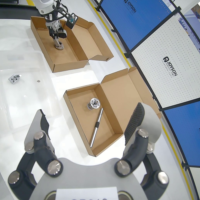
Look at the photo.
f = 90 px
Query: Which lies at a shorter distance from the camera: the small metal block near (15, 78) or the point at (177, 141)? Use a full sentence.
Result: Between the small metal block near (15, 78) and the point at (177, 141), the lens is nearest to the small metal block near (15, 78).
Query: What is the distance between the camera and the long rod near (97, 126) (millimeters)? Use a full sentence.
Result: The estimated depth of the long rod near (97, 126) from the camera is 474 mm.
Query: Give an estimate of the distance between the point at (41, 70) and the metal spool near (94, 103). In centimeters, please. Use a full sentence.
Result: The distance separating the point at (41, 70) and the metal spool near (94, 103) is roughly 30.7 cm.
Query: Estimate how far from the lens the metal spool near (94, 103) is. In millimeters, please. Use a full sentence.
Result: The estimated depth of the metal spool near (94, 103) from the camera is 474 mm.
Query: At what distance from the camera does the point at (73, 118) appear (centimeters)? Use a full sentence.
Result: The camera sees the point at (73, 118) at a depth of 43.3 cm.
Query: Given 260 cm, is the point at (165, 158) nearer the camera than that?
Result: Yes.
